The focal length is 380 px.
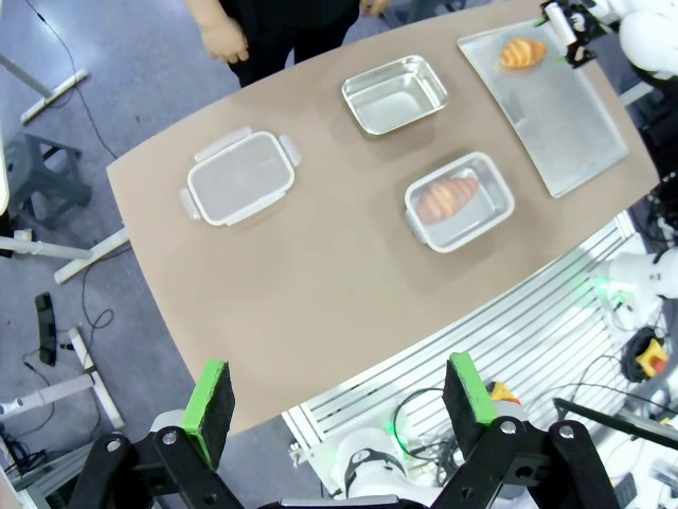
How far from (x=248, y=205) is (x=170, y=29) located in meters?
1.674

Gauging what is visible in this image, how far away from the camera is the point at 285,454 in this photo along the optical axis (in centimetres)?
151.9

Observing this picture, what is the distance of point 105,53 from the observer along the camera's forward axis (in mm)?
1636

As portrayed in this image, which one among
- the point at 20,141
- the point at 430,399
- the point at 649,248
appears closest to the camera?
the point at 430,399

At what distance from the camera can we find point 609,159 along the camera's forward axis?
2.412ft

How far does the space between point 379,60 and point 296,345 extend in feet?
1.950

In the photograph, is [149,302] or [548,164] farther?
[149,302]

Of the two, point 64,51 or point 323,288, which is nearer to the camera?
point 323,288

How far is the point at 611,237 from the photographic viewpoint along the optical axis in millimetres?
866

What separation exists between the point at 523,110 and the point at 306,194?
51.1 cm

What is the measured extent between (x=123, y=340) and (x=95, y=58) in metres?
1.542

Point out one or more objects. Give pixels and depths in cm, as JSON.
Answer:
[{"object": "bread", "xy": [521, 51], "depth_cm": 70.3}]

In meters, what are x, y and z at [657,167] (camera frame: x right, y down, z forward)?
(1.865, -0.545, 1.643)

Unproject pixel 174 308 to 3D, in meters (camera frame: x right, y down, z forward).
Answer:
(-0.309, 0.090, 0.675)

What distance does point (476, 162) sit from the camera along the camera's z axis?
675 mm

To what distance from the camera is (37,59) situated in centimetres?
160.8

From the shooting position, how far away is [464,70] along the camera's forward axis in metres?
0.736

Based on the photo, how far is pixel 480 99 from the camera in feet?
2.400
